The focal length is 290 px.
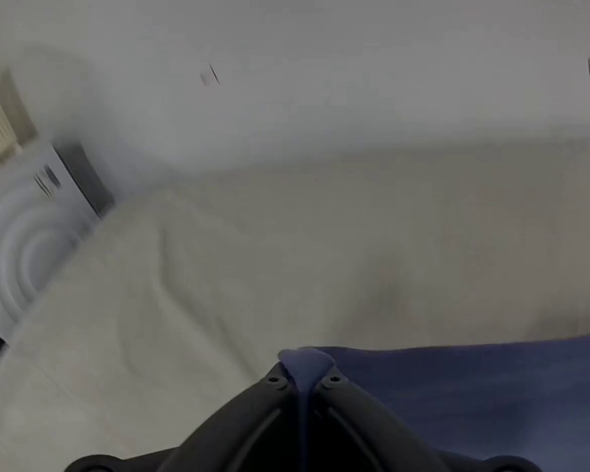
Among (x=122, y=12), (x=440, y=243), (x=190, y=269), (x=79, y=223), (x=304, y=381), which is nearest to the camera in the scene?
(x=304, y=381)

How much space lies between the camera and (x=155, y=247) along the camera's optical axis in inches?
20.24

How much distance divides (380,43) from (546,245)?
1.679 feet

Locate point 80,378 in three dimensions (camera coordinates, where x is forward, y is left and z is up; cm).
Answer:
(31.5, 31.7, -21.0)

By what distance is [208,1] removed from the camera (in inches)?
19.99

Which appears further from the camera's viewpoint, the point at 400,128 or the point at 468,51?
the point at 400,128

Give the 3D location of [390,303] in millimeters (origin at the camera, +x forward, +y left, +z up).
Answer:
(293, -102, -72)

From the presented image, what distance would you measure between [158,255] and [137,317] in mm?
141

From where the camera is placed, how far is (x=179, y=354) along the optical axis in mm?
312

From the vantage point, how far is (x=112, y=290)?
44.9 cm

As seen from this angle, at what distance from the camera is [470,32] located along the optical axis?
44.2cm

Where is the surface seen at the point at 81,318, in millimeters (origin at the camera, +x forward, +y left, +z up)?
(416, 388, -149)

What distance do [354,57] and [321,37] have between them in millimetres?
85

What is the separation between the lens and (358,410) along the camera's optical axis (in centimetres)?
7.3

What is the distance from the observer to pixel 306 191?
1.698 ft

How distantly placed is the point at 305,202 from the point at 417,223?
19.5 cm

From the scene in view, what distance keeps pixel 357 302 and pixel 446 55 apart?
0.570 m

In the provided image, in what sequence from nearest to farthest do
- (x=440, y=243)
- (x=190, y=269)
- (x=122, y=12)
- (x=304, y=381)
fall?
1. (x=304, y=381)
2. (x=440, y=243)
3. (x=190, y=269)
4. (x=122, y=12)

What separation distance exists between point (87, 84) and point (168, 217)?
0.615 meters

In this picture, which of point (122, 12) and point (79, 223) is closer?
point (122, 12)

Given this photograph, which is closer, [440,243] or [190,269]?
[440,243]

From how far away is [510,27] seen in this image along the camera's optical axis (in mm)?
399

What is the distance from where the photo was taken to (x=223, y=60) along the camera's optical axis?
60.9 cm
